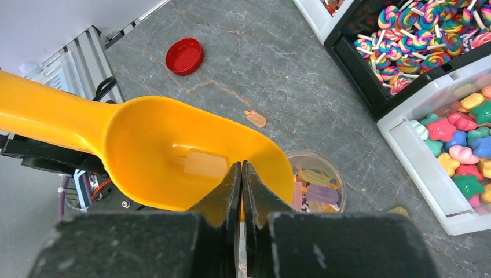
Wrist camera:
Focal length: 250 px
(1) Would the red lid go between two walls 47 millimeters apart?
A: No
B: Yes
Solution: A
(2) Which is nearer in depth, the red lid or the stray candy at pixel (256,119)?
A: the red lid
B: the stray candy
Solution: B
